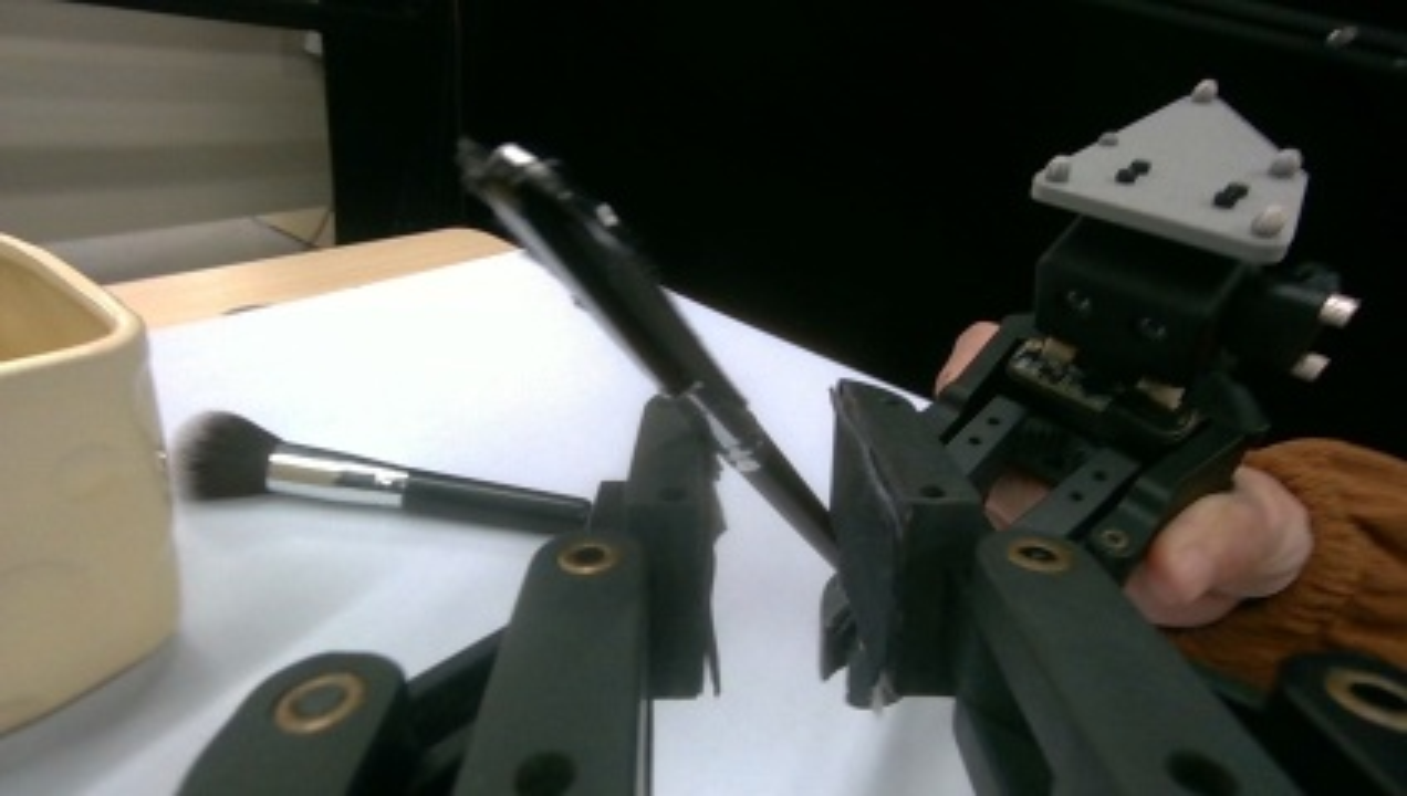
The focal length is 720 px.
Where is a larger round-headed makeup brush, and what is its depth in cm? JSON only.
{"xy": [237, 462], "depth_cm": 27.2}
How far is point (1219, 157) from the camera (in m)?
0.170
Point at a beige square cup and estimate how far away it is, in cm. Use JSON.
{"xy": [91, 588], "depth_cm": 18.4}
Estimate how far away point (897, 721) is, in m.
0.267
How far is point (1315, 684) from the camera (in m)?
0.057
